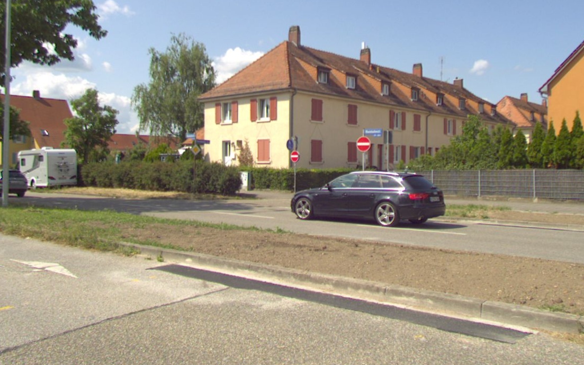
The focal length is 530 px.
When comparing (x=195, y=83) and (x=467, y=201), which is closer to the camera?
(x=467, y=201)

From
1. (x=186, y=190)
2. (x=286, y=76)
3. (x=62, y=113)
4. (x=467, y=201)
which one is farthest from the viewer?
(x=62, y=113)

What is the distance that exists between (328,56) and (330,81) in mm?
5269

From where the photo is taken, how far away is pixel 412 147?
45.2 metres

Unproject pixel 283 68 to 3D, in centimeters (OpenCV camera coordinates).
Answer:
(-58, -760, 3581)

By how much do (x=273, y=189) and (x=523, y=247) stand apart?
829 inches

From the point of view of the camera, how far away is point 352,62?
149ft

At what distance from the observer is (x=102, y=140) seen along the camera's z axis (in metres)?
38.4

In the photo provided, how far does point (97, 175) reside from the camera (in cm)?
3472

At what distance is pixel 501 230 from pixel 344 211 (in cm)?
403

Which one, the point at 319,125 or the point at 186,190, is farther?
the point at 319,125

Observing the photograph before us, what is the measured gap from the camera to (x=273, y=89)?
33.9 metres

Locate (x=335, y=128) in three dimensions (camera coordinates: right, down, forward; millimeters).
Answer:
(3072, -3717, 37102)

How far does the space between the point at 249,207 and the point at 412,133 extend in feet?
88.2

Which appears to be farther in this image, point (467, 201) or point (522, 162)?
point (522, 162)

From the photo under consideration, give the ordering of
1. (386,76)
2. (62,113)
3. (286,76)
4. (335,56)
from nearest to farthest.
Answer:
(286,76) → (335,56) → (386,76) → (62,113)

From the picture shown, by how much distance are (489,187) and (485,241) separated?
39.4ft

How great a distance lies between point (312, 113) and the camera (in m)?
35.1

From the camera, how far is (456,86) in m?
61.0

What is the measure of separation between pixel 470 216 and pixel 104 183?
26838 millimetres

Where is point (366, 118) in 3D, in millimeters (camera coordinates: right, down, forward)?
(5601, -4727, 39931)

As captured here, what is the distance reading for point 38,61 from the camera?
70.4 ft

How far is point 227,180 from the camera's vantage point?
26492 millimetres
